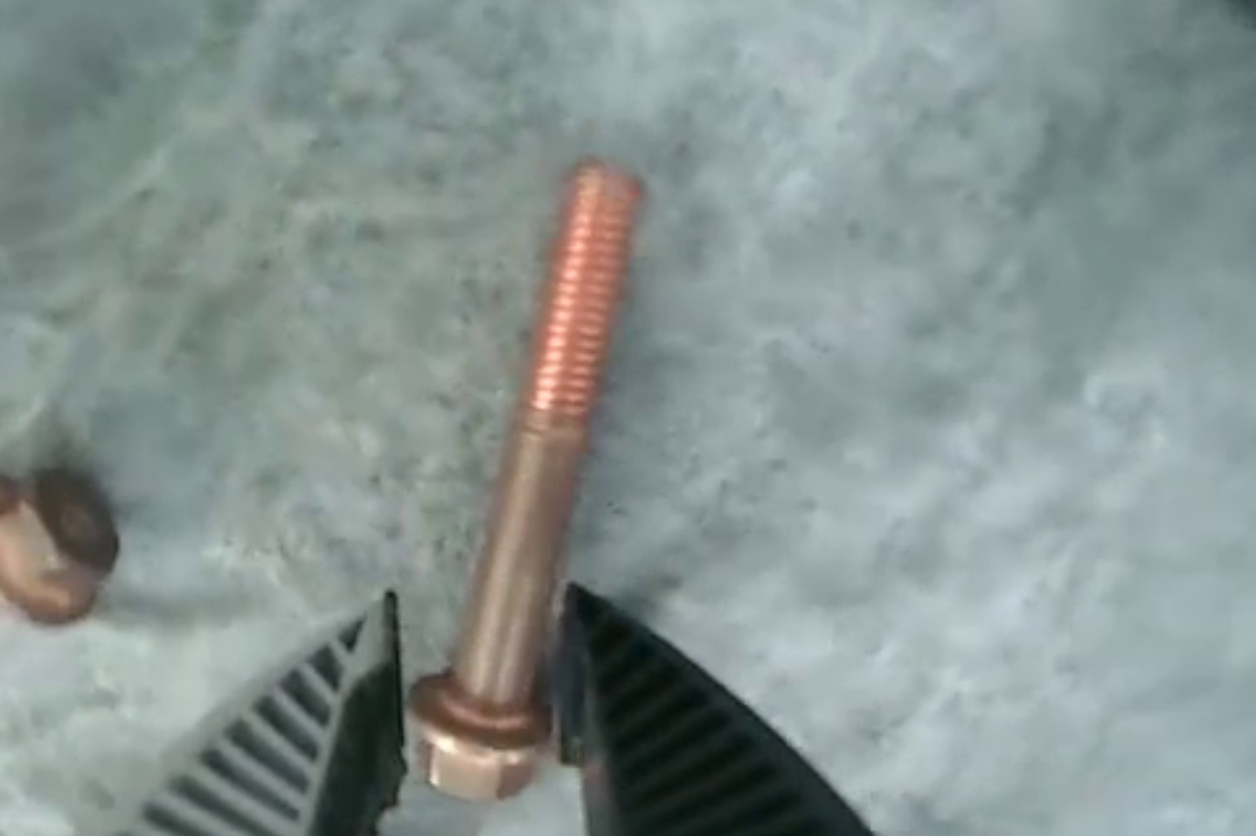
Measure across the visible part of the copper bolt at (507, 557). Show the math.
Real size ≈ 7.1 cm
Opposite edges: (467, 797), (573, 172)
Apparent size = √((573 − 467)² + (797 − 172)²) = 634 px
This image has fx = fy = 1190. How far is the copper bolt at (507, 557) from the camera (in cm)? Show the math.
Depth = focal length × real size / apparent size = 1190 × 7.1 / 634 = 13.3 cm
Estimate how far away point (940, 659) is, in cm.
14.6
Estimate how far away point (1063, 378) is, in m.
0.132
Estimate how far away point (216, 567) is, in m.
0.148
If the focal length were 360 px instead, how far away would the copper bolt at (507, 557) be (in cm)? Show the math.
Depth = focal length × real size / apparent size = 360 × 7.1 / 634 = 4.0 cm
